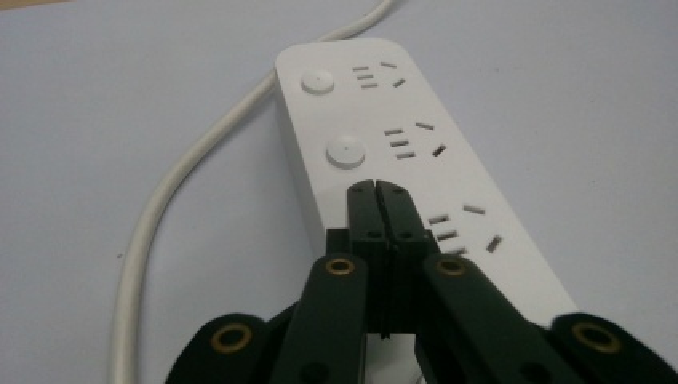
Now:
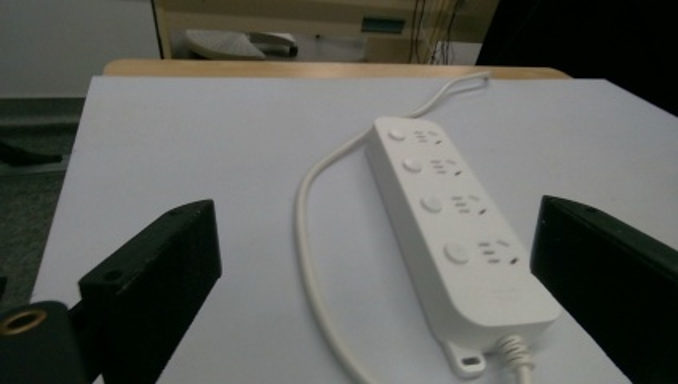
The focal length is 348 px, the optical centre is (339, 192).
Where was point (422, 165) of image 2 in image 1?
[367, 146]
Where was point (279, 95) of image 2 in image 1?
[129, 27]
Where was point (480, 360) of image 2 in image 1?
out of view
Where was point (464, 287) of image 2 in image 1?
out of view
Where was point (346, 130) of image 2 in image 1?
[244, 76]
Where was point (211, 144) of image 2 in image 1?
out of view
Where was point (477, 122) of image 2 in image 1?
[466, 21]
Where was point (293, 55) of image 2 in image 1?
out of view
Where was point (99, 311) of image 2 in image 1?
on the gripper
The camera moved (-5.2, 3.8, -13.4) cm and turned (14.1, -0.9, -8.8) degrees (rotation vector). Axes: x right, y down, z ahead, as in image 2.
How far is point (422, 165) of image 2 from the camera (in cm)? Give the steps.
In image 1: (367, 146)
Lens distortion: small
With the camera's turn undone = (367, 146) rotated by (-14.1, 0.9, 8.8) degrees = (373, 237)
Disparity in y = 237 - 165 = 72 px
Pixels from centre = 237 - 192 = 45 px
Depth = (focal length * move down - pixels from centre * move ahead) / disparity = (348 * 3.8 - 45 * (-13.4)) / 72 = (1322.4 - (-603)) / 72 = 1925.4 / 72 = 26.7 cm
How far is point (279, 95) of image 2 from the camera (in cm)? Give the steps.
In image 1: (129, 27)
Lens distortion: small
With the camera's turn undone = (129, 27) rotated by (-14.1, 0.9, 8.8) degrees = (173, 97)
Disparity in x = 173 - 279 = -106 px
Pixels from centre = 173 - 339 = -166 px
Depth = (focal length * move right - pixels from centre * move ahead) / disparity = (348 * (-5.2) - (-166) * (-13.4)) / (-106) = (-1809.6 - 2224.4) / (-106) = -4034 / (-106) = 38.1 cm
